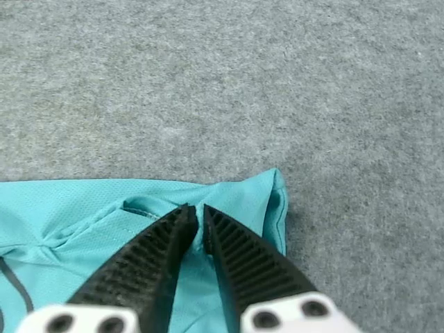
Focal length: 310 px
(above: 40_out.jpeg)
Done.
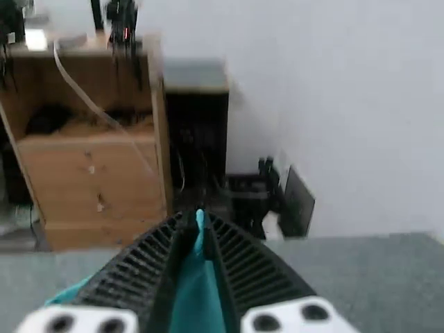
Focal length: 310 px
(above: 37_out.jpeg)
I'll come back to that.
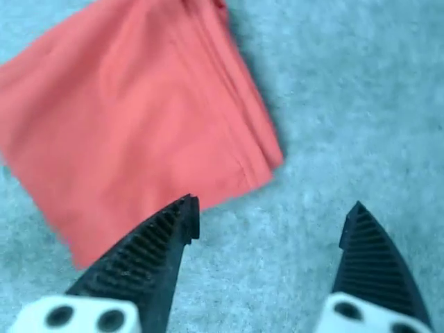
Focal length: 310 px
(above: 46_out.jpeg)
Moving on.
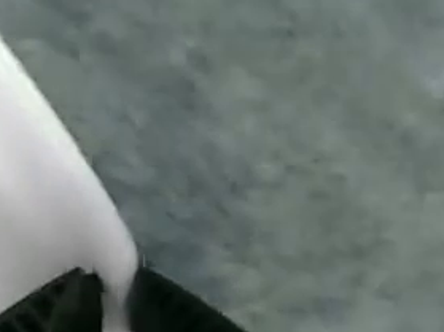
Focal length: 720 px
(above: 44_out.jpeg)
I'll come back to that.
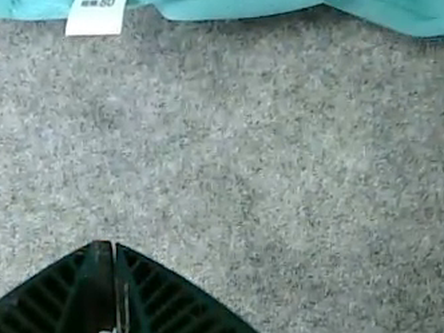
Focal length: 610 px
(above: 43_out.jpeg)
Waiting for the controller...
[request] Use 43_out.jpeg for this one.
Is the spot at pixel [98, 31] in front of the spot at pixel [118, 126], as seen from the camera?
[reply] yes
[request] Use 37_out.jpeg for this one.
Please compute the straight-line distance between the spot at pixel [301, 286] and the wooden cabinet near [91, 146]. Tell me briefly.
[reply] Roughly 117.8 centimeters in a straight line.
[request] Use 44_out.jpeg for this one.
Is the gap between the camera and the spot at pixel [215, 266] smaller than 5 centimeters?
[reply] no
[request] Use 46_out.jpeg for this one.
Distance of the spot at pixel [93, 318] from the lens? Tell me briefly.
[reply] About 7.1 centimeters.
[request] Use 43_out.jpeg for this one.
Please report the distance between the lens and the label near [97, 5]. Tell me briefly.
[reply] Close to 14.9 centimeters.
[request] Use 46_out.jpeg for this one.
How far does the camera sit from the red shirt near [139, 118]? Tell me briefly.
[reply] Estimated at 21.9 centimeters.
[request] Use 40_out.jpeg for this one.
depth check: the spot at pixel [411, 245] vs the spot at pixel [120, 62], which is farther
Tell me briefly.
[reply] the spot at pixel [120, 62]
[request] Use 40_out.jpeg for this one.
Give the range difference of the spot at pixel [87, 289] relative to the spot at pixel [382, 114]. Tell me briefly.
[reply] -10.4 centimeters, approximately.
